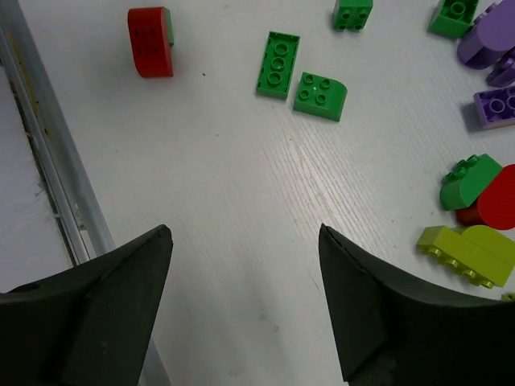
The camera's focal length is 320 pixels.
Since the purple brick near column 494, row 104 won't move, the green lego near column 282, row 47 must go to the right in the image to meet it.
Horizontally, the green brick near column 472, row 174 falls on this side of the gripper in the photo: right
The answer for where the green lego near column 282, row 47 is vertically in the image relative to the green brick near column 472, row 174 is up.
For the purple brick near column 494, row 104 versus the green brick near column 472, row 174 in the camera frame, the vertical direction is up.
